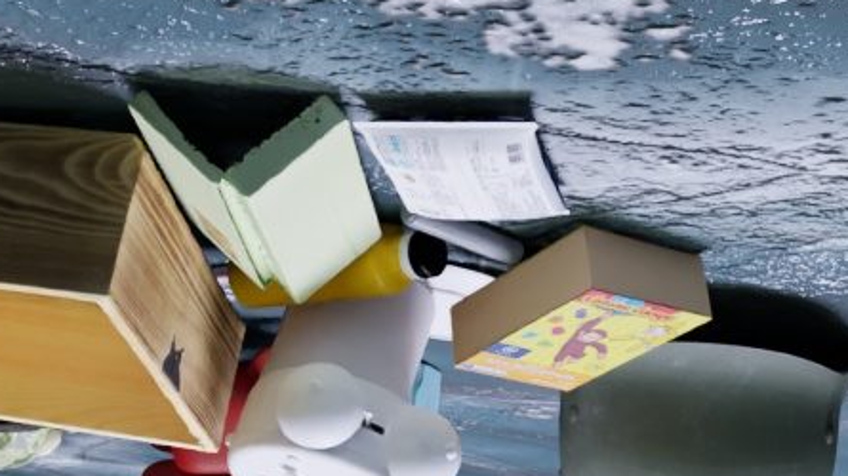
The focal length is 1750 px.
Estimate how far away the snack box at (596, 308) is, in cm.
103.6
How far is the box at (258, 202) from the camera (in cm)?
93.4
